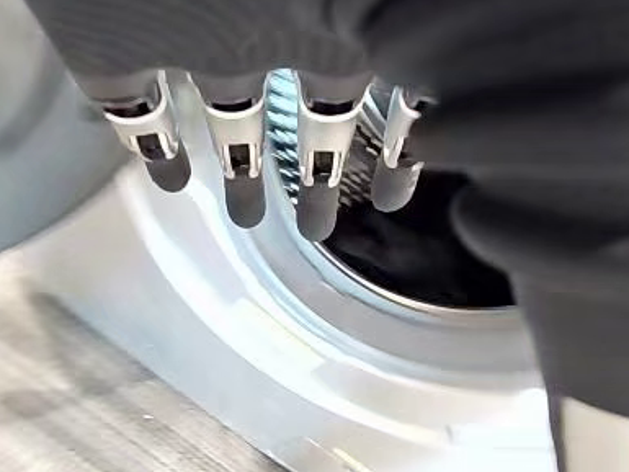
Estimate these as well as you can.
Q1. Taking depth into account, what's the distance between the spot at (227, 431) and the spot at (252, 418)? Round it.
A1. They're about 3 in apart.

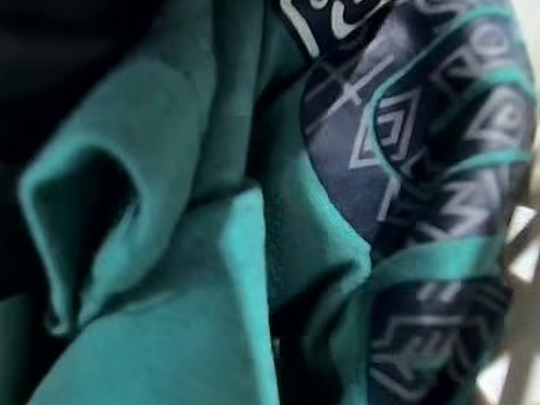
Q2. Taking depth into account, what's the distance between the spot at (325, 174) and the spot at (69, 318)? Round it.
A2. They're about 2 in apart.

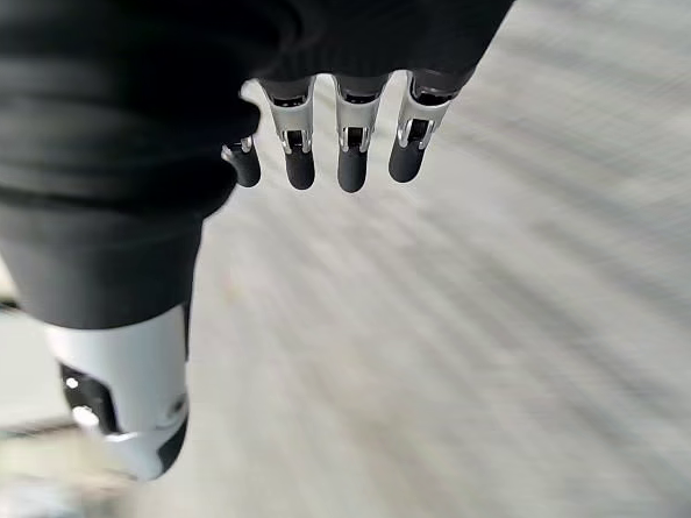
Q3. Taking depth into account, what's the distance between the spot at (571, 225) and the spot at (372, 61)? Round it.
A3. They're about 21 in apart.

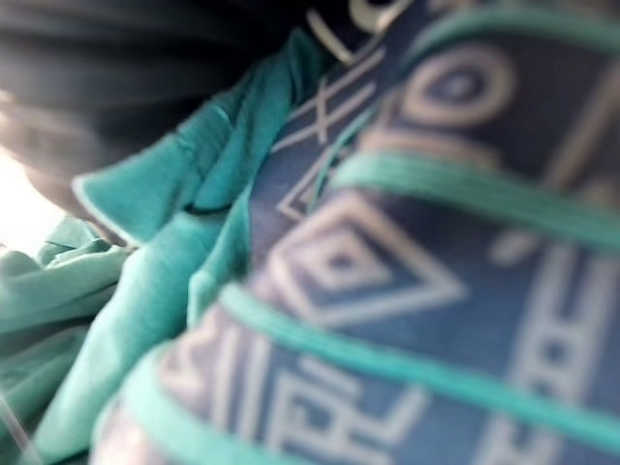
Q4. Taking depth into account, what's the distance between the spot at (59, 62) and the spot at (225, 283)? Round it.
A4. They're about 2 in apart.

